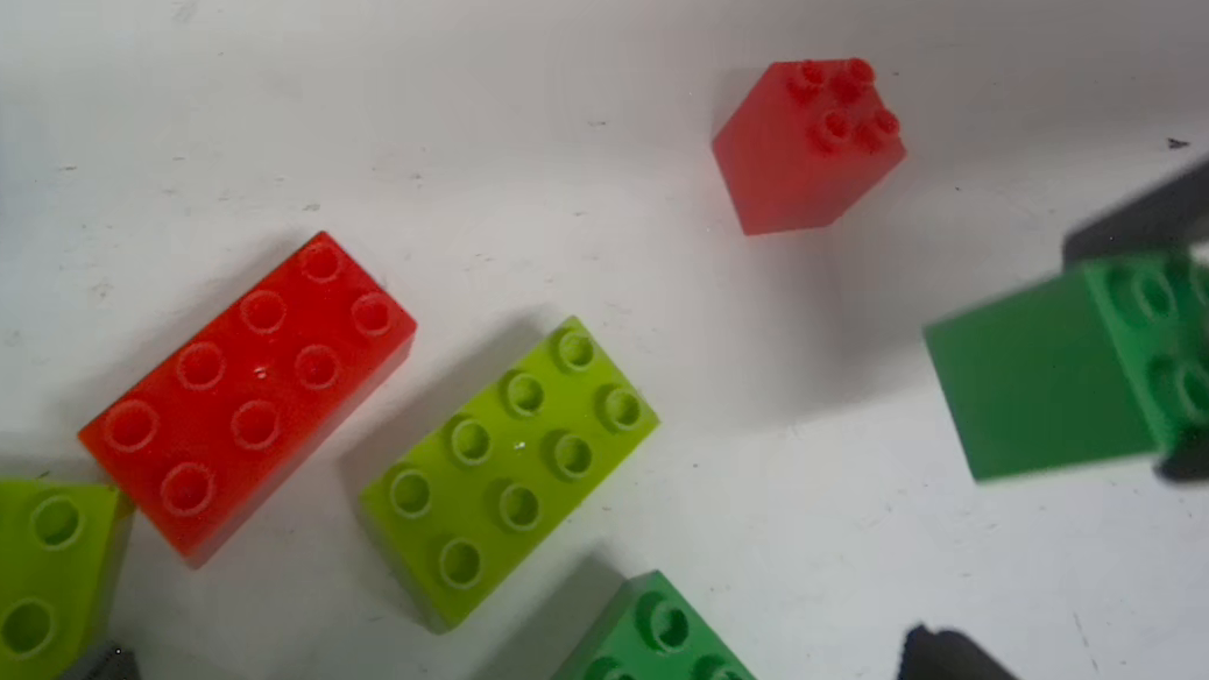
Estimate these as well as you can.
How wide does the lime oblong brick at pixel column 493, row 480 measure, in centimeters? 3.1
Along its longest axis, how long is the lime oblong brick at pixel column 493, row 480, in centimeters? 6.4
